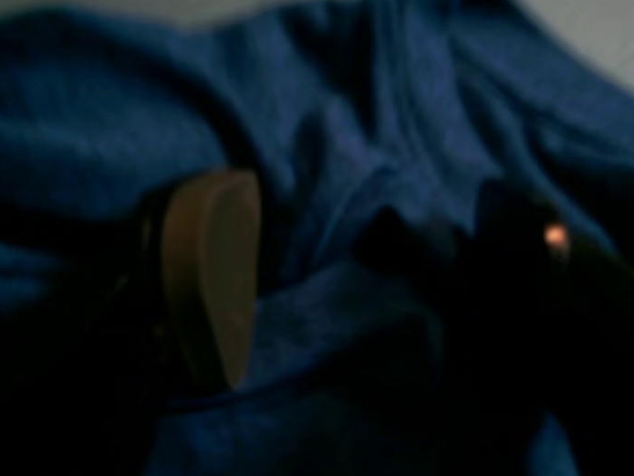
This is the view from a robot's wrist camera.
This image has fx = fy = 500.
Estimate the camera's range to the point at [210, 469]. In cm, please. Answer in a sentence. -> Measured from the camera, the point at [210, 469] is 9.2cm away.
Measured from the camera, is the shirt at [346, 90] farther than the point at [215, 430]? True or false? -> True.
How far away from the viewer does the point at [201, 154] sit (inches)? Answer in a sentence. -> Along the camera's viewing axis, the point at [201, 154] is 4.5in out.
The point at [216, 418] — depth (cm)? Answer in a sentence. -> The estimated depth of the point at [216, 418] from the camera is 9.5cm.
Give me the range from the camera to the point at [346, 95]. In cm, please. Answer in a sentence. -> The camera is separated from the point at [346, 95] by 12.3cm.
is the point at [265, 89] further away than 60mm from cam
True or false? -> True.
